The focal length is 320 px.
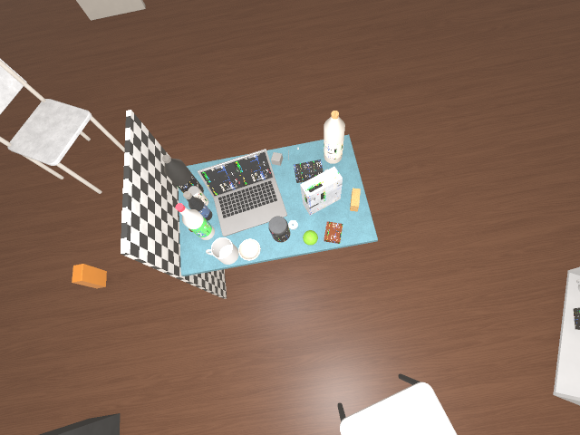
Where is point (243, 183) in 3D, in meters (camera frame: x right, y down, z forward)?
(-0.218, -0.159, 1.505)

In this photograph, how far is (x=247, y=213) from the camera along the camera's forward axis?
4.858 ft

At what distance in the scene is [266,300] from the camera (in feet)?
6.72

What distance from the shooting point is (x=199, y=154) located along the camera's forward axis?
8.211ft

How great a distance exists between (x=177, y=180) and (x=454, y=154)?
191.3cm

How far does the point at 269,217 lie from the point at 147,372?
4.341 ft

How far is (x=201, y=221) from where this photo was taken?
1.32m

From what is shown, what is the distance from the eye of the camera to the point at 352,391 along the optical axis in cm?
182.0

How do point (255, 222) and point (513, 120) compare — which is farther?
point (513, 120)

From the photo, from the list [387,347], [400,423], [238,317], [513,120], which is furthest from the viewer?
[513,120]

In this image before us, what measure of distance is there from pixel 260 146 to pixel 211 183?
1.11 metres

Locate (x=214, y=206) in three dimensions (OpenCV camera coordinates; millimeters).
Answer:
(-359, -54, 1525)

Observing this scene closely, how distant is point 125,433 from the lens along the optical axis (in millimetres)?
1854

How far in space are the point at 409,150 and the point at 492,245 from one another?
835 mm

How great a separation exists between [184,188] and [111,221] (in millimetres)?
1277

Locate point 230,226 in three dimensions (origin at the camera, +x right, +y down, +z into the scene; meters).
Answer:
(-0.271, 0.039, 1.466)

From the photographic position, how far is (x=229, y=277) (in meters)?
2.12

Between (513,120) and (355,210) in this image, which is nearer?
(355,210)

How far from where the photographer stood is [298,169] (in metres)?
1.47

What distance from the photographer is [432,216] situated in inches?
84.29

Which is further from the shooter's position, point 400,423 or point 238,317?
point 238,317

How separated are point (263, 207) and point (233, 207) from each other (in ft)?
0.46

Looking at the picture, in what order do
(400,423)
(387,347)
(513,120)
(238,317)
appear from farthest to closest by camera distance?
(513,120) > (238,317) > (387,347) > (400,423)
